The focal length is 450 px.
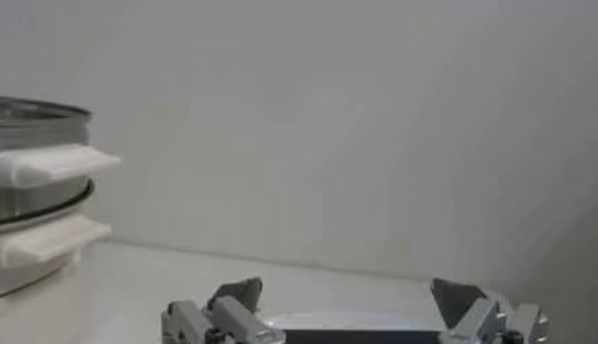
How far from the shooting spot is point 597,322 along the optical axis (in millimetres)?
634

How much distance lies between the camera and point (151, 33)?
66.7cm

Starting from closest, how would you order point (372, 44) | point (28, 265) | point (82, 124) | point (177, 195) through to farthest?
point (28, 265) < point (82, 124) < point (372, 44) < point (177, 195)

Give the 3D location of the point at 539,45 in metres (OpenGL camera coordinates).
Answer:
(0.324, 0.170, -0.585)

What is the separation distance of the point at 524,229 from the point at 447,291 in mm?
495

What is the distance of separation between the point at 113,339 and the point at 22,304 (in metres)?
0.124

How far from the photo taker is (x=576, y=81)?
585 millimetres

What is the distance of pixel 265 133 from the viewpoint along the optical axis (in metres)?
0.661

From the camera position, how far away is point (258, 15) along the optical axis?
638 mm

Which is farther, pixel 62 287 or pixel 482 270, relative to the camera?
pixel 482 270

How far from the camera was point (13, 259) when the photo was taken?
1.059ft

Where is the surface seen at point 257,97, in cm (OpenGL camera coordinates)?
(-5.9, 10.7, -65.6)

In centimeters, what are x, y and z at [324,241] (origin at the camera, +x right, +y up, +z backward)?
(3.9, -10.5, -67.2)

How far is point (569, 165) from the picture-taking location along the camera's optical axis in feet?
1.978

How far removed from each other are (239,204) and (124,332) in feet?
0.843

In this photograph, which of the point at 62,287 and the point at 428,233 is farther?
the point at 428,233

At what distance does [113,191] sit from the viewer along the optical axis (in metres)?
0.707

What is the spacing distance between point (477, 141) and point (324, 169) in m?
0.221

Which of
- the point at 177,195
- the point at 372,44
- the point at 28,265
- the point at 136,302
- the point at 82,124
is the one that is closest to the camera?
the point at 28,265

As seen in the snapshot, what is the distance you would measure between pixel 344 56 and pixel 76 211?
15.49 inches

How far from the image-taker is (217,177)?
680mm

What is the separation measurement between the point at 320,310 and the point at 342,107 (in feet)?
0.913

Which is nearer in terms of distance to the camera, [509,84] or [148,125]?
[509,84]
